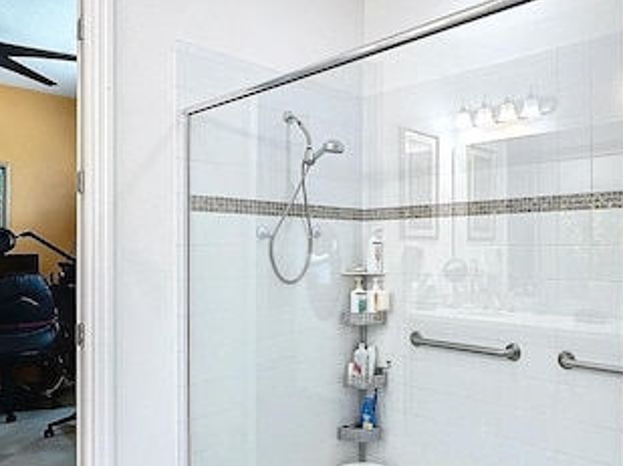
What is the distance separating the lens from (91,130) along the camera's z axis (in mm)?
2148

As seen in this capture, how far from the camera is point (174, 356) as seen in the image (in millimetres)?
2282

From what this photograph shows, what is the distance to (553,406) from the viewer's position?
185 centimetres

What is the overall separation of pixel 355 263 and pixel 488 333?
739 millimetres

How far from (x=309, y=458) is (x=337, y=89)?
1.63 metres

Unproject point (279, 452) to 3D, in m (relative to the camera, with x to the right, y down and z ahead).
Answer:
(-0.11, 0.95, 2.43)

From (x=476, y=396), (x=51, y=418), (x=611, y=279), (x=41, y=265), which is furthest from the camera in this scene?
(x=41, y=265)

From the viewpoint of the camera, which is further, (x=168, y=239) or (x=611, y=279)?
(x=168, y=239)

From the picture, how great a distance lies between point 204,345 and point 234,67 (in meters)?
1.17

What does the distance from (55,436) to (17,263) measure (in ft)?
5.50

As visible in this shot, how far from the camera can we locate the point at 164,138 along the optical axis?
7.51 ft

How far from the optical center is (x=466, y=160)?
2.18 metres

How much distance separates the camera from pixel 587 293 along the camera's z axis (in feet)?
5.62

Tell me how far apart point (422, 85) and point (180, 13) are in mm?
984

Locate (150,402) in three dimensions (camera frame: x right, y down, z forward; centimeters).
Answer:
(-57, 64, 221)

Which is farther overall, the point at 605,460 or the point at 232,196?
the point at 232,196

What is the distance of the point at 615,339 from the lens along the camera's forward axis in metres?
1.55

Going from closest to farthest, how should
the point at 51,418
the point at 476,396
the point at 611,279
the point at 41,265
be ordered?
the point at 611,279
the point at 476,396
the point at 51,418
the point at 41,265

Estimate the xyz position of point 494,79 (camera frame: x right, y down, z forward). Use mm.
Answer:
(738, -609, 2103)

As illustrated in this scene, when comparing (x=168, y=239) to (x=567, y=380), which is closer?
(x=567, y=380)

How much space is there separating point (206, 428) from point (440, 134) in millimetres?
1537

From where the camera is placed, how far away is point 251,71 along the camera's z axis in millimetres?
2541

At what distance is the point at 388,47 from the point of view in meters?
1.80
